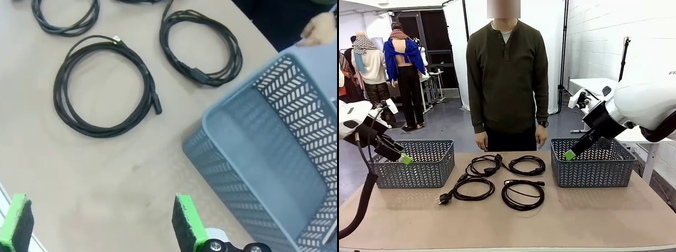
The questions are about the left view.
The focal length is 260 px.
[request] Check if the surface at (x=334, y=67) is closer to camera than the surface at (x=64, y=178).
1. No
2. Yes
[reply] 1
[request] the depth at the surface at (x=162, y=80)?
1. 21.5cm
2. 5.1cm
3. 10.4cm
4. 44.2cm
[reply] 4
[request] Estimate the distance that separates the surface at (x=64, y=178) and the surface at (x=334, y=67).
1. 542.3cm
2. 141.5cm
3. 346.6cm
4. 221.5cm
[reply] 4
